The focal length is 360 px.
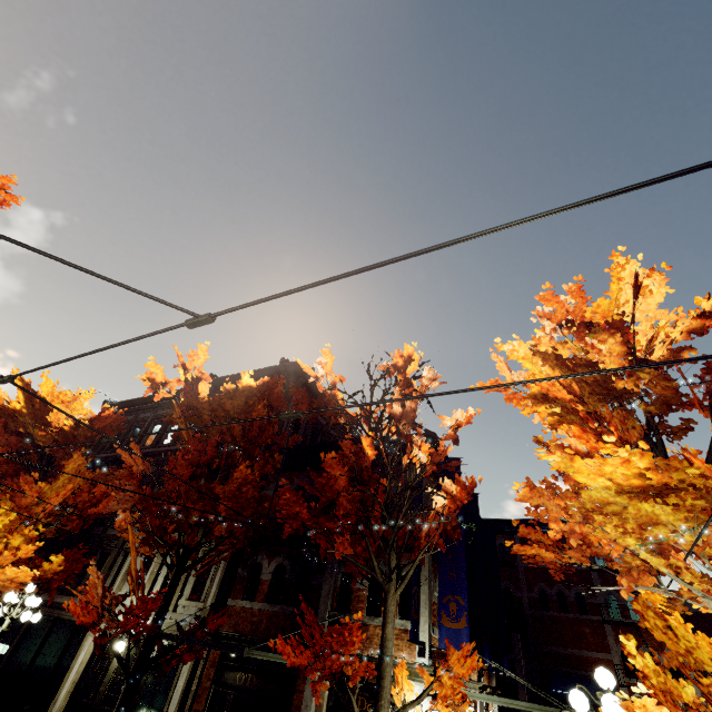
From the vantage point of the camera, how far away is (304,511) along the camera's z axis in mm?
7020

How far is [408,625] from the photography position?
9.41 meters

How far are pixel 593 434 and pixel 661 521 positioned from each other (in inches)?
58.0

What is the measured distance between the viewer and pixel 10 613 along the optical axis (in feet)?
32.7

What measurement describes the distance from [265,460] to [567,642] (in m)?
21.7

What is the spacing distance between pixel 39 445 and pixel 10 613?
600 centimetres

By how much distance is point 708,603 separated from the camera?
4.90 metres

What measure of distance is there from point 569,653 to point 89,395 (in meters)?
28.9

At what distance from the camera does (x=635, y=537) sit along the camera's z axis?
203 inches

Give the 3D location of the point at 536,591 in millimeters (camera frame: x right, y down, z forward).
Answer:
(11093, 14437, 21844)

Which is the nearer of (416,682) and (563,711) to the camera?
(563,711)

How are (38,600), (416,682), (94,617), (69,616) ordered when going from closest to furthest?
(94,617), (416,682), (38,600), (69,616)

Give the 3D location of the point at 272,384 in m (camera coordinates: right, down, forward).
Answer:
(-2.60, 0.88, 11.03)

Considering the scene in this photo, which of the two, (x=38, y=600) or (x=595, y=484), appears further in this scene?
(x=38, y=600)

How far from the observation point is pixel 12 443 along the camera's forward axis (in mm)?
13188

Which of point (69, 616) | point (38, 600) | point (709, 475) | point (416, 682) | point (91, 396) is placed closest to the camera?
point (709, 475)

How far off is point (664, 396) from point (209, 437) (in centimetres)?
967

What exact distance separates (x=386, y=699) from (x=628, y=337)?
781 centimetres

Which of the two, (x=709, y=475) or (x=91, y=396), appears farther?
(x=91, y=396)

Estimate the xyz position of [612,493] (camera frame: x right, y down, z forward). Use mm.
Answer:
(3655, 1958, 5074)

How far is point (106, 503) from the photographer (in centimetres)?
1437

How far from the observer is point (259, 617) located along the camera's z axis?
36.9 ft

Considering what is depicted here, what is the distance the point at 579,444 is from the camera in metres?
6.37
